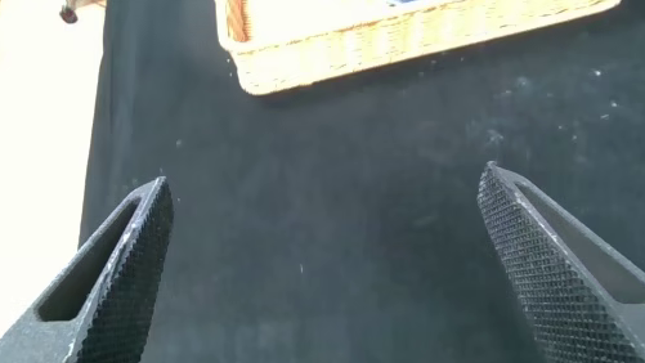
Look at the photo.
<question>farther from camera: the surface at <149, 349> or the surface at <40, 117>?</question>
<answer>The surface at <40, 117>.</answer>
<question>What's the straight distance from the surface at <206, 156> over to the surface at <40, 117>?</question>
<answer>Approximately 64.6 inches.</answer>
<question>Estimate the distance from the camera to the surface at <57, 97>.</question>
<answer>Approximately 66.9 inches.</answer>
